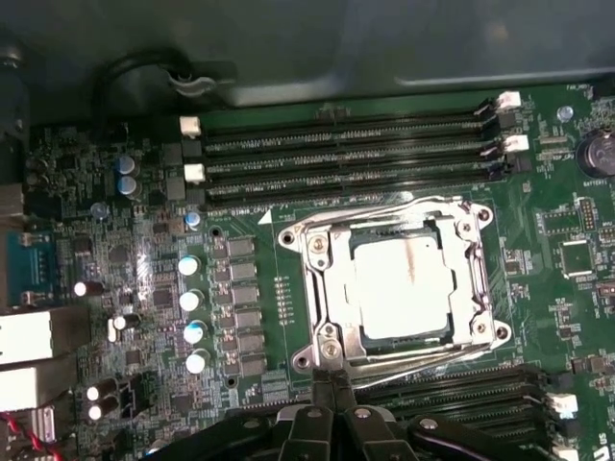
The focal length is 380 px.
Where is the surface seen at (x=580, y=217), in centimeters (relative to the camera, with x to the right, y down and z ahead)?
(13.6, -0.9, 18.7)

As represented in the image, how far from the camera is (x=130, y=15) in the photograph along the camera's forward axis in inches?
4.58

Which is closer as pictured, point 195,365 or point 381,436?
point 381,436

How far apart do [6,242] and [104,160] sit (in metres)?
0.05

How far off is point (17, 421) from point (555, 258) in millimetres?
243

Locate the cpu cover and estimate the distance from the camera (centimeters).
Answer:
(326, 279), 16.8 centimeters

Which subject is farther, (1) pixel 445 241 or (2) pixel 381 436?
(1) pixel 445 241

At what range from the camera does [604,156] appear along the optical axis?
184 millimetres

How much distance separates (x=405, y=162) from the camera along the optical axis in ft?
0.59

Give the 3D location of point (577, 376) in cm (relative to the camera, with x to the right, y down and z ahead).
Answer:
(12.8, 6.8, 17.9)

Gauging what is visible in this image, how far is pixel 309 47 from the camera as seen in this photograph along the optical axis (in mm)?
145

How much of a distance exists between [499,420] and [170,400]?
14.6 cm

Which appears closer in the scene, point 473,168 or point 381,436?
point 381,436

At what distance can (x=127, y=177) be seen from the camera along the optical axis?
6.41 inches

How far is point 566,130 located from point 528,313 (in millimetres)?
95

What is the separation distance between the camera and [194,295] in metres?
0.16

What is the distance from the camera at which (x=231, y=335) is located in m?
0.17

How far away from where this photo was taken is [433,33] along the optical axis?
0.14 m
